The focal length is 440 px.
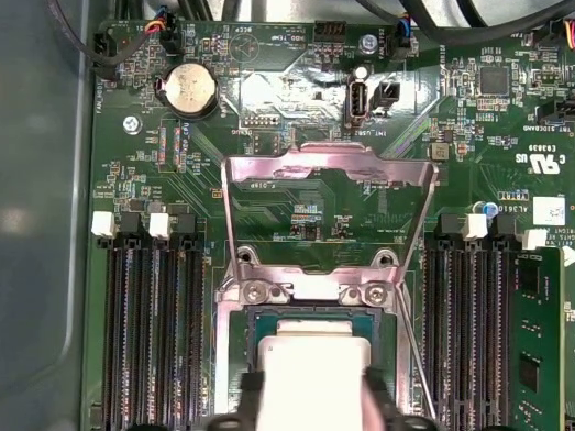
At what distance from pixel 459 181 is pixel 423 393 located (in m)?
0.084

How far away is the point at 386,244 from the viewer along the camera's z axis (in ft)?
0.570

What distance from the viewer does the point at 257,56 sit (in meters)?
0.176

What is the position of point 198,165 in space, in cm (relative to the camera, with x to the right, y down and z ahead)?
(-3.6, -2.0, 17.4)

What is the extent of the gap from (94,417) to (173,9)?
0.173 metres

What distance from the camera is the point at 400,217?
174 mm

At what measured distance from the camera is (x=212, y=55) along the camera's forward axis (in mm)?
176

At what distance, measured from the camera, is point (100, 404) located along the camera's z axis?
0.553 feet

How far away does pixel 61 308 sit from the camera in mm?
159

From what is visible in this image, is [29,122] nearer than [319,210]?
Yes

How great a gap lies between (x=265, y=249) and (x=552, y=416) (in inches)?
4.48

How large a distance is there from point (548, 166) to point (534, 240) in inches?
1.57

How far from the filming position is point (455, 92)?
0.176m

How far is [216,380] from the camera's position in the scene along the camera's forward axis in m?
0.170

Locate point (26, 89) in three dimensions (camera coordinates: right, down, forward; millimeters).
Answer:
(-82, -39, 135)

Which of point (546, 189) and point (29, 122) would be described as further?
point (546, 189)
